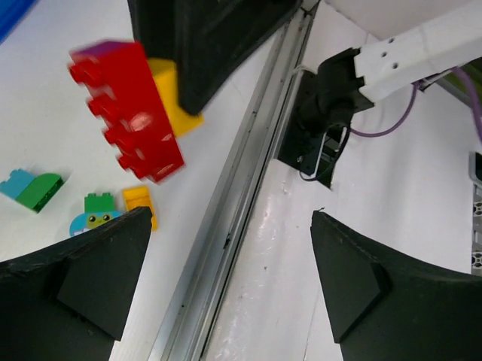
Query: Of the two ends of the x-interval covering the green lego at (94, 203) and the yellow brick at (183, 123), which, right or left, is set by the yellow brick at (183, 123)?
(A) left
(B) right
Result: B
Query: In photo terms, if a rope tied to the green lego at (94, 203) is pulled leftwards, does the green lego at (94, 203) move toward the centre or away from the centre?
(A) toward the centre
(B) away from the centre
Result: B
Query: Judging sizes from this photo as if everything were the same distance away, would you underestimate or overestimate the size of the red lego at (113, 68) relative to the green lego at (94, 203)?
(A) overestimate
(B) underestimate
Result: A
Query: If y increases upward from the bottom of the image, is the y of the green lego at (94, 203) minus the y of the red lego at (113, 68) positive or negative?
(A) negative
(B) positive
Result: A
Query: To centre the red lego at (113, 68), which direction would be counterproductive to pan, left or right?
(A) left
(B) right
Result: B
